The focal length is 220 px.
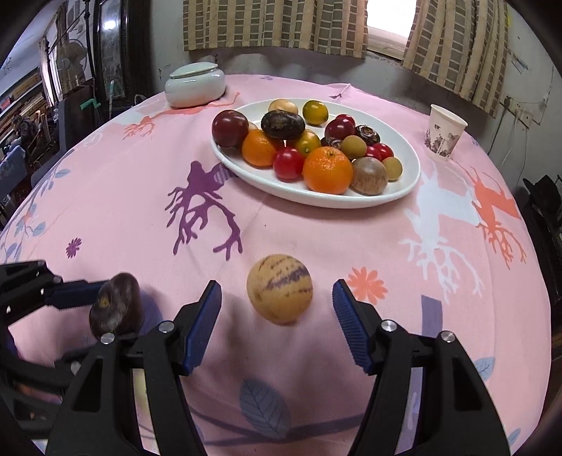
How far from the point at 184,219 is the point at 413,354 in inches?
7.15

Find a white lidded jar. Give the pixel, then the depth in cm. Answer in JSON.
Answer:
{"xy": [195, 84], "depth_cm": 33.6}

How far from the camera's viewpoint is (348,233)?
0.581 ft

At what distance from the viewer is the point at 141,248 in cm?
16.3

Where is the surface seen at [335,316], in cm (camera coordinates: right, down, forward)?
(3.9, 5.9, 13.3)

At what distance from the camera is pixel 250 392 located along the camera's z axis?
102mm

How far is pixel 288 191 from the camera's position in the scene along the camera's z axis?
0.161 metres

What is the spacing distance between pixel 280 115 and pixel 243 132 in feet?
0.138

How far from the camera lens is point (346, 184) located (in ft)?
0.592

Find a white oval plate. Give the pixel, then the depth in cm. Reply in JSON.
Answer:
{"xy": [316, 200], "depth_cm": 16.4}

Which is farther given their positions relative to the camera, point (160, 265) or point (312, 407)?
point (160, 265)

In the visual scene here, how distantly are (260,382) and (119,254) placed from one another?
16.0 centimetres

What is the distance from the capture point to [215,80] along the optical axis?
0.356 m

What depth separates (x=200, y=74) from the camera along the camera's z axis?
33.2 cm

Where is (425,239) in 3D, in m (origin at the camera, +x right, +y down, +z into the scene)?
(0.143, 0.010, 0.175)

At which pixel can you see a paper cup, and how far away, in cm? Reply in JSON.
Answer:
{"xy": [444, 133], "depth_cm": 24.1}

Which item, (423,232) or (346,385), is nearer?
(346,385)

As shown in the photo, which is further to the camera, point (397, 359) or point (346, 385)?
point (346, 385)

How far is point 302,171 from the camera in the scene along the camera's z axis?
192 mm

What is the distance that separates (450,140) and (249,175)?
325 mm
